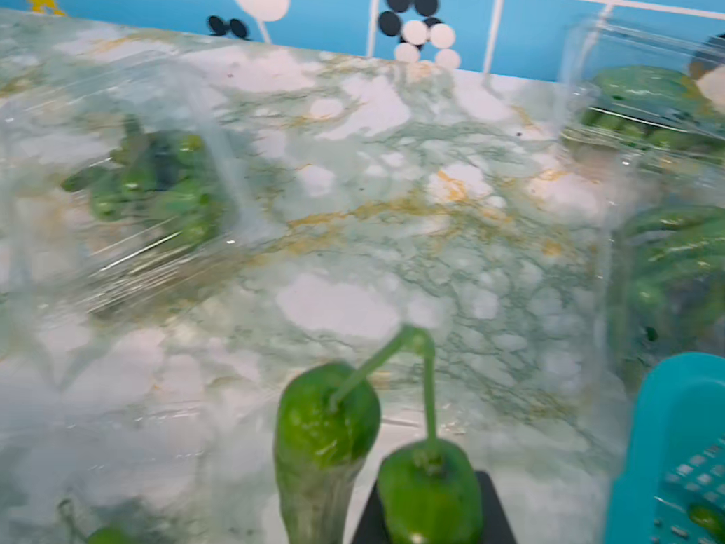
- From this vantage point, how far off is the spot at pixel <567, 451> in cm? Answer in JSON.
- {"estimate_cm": 28.5}
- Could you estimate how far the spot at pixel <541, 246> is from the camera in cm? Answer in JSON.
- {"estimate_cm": 35.1}
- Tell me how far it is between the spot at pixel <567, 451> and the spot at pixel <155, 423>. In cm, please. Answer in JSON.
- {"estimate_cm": 25.1}
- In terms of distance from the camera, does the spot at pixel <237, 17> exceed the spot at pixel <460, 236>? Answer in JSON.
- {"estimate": true}
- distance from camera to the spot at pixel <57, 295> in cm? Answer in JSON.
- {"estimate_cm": 35.1}
